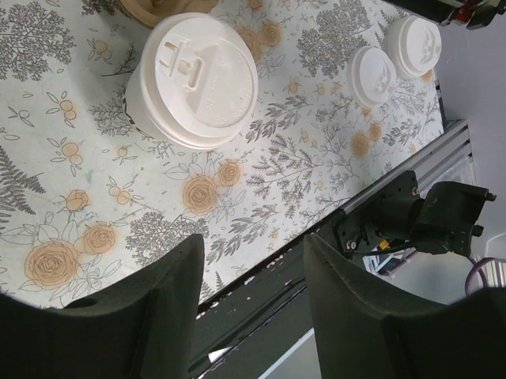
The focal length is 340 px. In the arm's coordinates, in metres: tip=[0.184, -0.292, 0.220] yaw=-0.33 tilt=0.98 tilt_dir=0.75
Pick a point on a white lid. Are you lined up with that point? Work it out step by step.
White lid: at (371, 70)
Spot straight below the gripper: (128, 203)
Gap right in the picture: about 0.326 m
Gap up in the picture: about 0.176 m
Picture right, in the arm's axes = (cos(yaw), sin(yaw)) = (cos(-0.33), sin(-0.33)) = (0.946, -0.324)
Picture up, in the arm's axes = (-sin(yaw), cos(yaw)) = (0.324, 0.946)
Move = gap right * picture right + gap up * picture up = 0.326 * (0.946, -0.324) + 0.176 * (0.324, 0.946) = (0.365, 0.061) m
Goal = tip + move = (0.184, -0.292) + (0.365, 0.061) = (0.549, -0.231) m
Length of the move = sqrt(0.365^2 + 0.061^2) = 0.370 m
Lined up (within 0.02 m)? 0.370 >= 0.02, so no
